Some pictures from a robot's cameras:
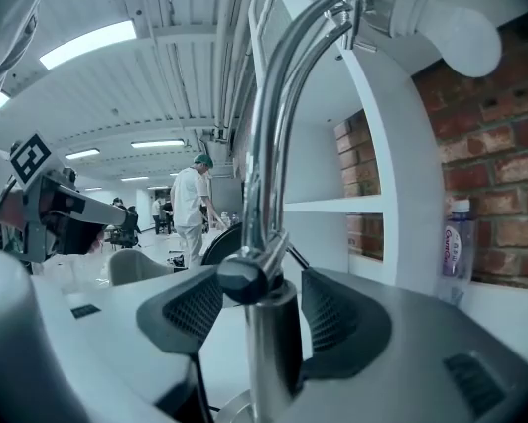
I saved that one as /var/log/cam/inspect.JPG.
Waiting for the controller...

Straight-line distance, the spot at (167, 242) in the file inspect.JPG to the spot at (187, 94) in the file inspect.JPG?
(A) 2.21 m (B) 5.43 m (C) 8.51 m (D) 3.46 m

D

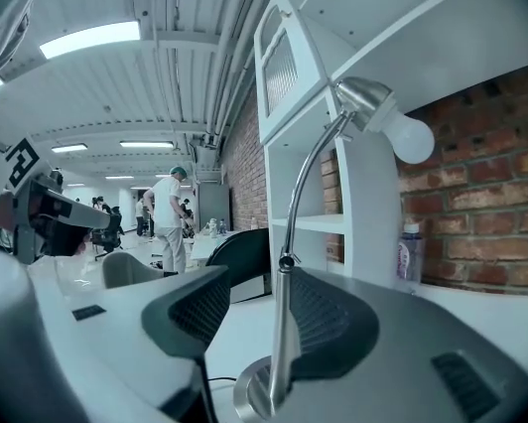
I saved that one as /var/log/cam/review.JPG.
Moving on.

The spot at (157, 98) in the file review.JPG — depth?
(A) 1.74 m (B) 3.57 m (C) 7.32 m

A

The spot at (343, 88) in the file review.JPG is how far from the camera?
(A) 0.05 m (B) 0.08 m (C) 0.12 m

C

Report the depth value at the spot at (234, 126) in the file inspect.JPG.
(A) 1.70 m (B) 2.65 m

B

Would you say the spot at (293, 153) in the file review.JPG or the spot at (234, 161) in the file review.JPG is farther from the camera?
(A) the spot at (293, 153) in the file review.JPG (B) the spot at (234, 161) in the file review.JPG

B

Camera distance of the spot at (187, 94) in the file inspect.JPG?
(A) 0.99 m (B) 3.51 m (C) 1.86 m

C

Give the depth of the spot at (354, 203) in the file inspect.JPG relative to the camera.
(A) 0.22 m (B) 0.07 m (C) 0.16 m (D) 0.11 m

C

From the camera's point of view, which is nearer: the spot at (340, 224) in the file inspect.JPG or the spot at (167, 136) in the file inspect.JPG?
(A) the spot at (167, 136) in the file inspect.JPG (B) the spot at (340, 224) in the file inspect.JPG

B

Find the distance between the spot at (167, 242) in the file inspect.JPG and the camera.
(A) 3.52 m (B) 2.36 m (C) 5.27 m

A

